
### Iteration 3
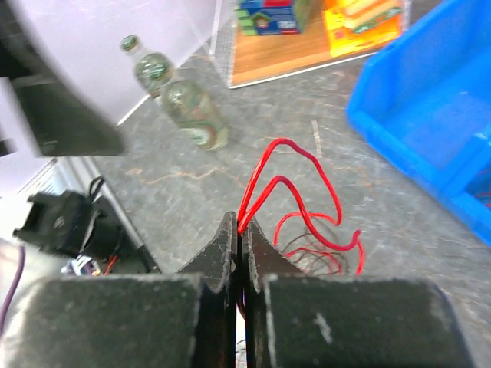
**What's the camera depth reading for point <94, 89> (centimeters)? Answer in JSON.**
{"answer_cm": 64.6}

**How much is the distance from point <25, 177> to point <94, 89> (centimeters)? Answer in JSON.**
{"answer_cm": 25.8}

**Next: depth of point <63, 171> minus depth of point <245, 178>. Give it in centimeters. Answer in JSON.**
{"answer_cm": 18.2}


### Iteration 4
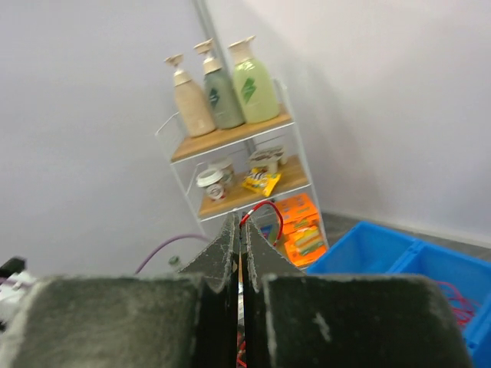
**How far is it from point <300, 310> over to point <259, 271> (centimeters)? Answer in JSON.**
{"answer_cm": 4.8}

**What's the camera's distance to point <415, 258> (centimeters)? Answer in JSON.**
{"answer_cm": 59.6}


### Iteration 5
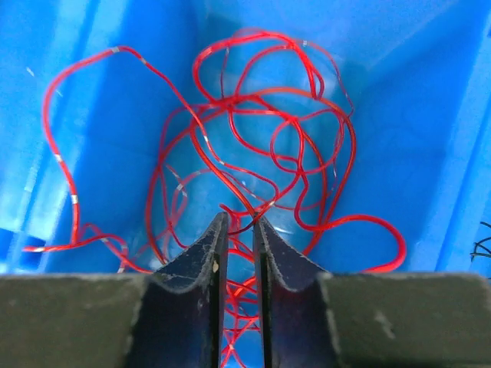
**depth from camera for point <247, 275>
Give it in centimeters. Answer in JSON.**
{"answer_cm": 21.8}


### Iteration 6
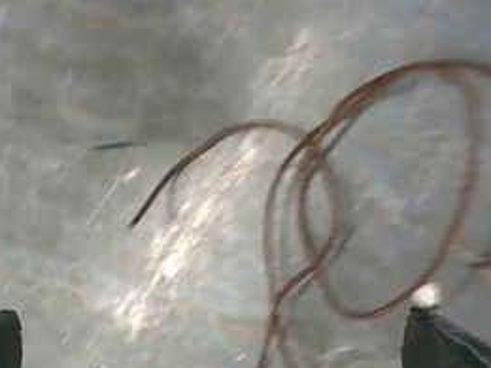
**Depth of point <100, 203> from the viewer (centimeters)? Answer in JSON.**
{"answer_cm": 24.0}

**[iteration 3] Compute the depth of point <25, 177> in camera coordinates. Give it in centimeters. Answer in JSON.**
{"answer_cm": 66.9}

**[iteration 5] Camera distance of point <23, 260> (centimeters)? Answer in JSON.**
{"answer_cm": 10.6}

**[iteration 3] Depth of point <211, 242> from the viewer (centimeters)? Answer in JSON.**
{"answer_cm": 10.6}

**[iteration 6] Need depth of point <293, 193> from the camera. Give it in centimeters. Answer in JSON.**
{"answer_cm": 22.0}

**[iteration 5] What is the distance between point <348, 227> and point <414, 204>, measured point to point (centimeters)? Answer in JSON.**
{"answer_cm": 5.7}

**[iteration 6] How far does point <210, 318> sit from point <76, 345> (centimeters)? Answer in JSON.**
{"answer_cm": 5.1}

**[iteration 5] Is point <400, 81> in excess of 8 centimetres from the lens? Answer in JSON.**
{"answer": true}

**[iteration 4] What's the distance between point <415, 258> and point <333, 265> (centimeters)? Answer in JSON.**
{"answer_cm": 17.3}

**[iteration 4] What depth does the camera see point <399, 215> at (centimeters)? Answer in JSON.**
{"answer_cm": 85.0}

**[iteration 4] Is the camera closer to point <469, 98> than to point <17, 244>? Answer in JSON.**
{"answer": true}

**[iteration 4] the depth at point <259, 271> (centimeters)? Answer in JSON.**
{"answer_cm": 7.8}

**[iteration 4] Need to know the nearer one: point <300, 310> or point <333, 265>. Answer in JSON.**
{"answer": "point <300, 310>"}

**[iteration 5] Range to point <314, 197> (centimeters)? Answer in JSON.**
{"answer_cm": 22.0}

